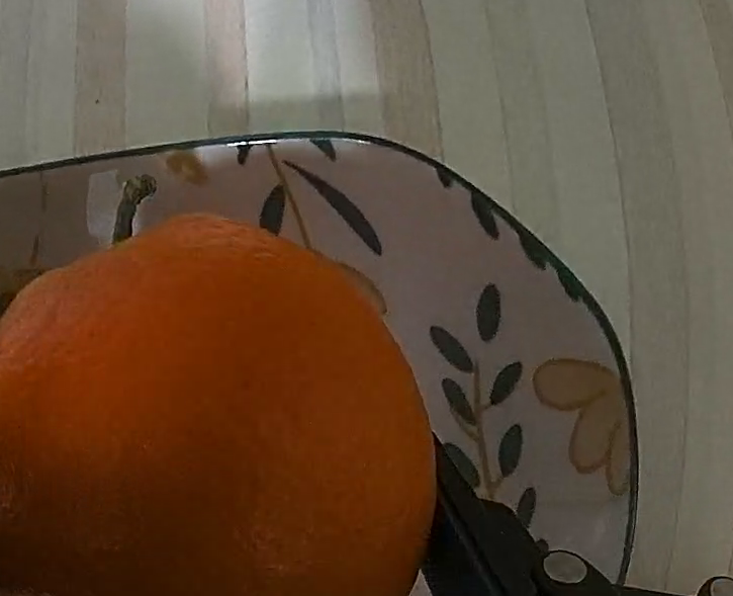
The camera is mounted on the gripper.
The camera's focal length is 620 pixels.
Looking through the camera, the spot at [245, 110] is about 14.7 centimeters away.
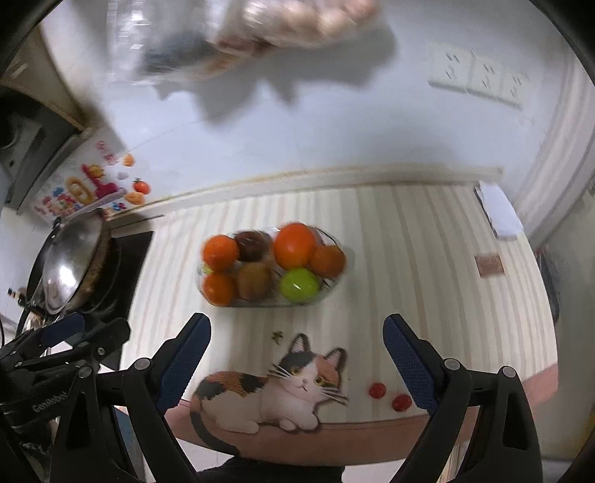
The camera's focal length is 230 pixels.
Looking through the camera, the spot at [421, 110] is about 32.6 centimeters away.
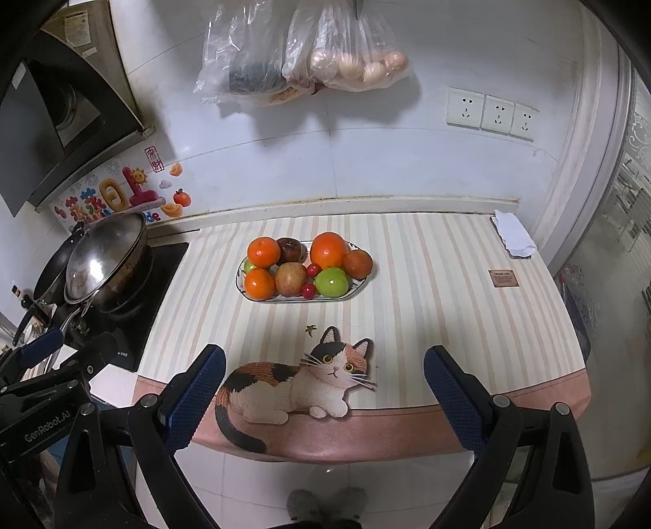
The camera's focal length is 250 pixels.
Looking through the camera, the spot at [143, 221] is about 50.3 centimeters away.
